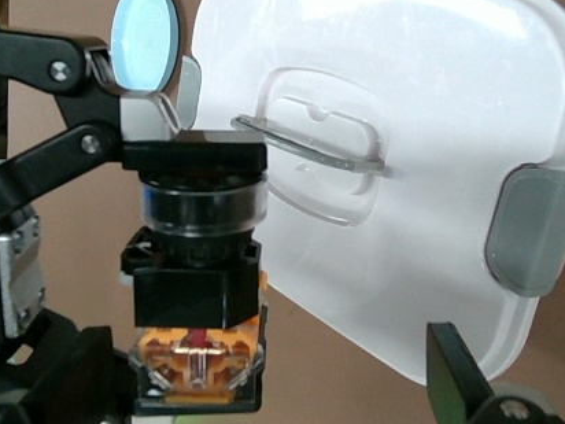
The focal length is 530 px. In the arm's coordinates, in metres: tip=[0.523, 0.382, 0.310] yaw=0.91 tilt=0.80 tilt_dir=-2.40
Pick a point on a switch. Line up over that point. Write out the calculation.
Switch: pixel (195, 262)
Going straight down, the gripper lands at: (269, 334)
Error right in the picture ≈ 0.002 m
Error up in the picture ≈ 0.027 m
Picture right, in the arm's axes = (cos(yaw), sin(yaw)) = (cos(0.91), sin(0.91)) = (0.614, 0.790)
Picture up, in the arm's axes = (-sin(yaw), cos(yaw)) = (-0.790, 0.614)
Move = error right * picture right + error up * picture up = 0.002 * (0.614, 0.790) + 0.027 * (-0.790, 0.614) = (-0.020, 0.018) m
Goal = tip + move = (0.523, 0.382) + (-0.020, 0.018) = (0.503, 0.400) m
Length of the move = sqrt((-0.020)^2 + 0.018^2) = 0.027 m
Lined up already (within 0.02 m)? 0.027 >= 0.02, so no
